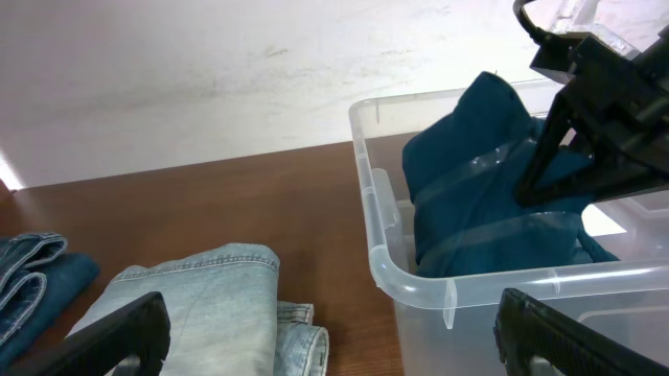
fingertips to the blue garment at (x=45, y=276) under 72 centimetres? yes
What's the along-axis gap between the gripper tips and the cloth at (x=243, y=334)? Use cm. about 10.1 centimetres
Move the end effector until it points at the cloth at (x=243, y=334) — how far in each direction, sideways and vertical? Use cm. 6.6 centimetres left, then 12.9 centimetres down
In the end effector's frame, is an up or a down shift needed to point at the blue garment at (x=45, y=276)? down
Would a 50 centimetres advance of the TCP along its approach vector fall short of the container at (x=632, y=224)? no
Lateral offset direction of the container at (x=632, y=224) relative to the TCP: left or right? right
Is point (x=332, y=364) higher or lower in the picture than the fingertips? lower
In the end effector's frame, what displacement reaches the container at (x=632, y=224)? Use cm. 30.7 centimetres right, then 11.3 centimetres down, then 22.6 centimetres forward
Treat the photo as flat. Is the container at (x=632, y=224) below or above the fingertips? above
